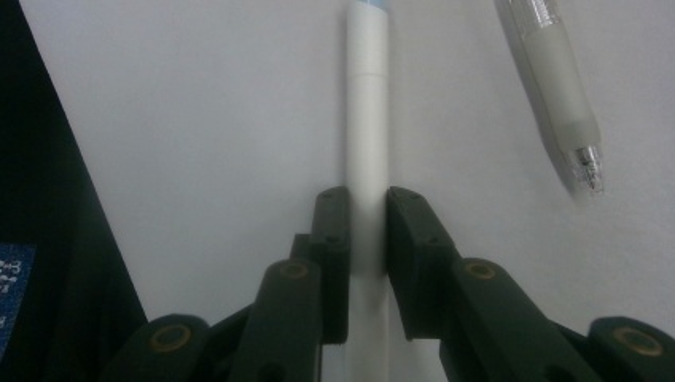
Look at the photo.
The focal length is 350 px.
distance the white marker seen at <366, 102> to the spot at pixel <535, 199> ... 6.4 cm.
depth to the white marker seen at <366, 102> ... 10.7 cm.
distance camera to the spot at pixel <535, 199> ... 11.4 cm.
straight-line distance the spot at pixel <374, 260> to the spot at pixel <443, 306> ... 2.3 cm.
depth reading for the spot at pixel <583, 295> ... 11.3 cm.
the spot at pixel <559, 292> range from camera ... 11.3 cm.
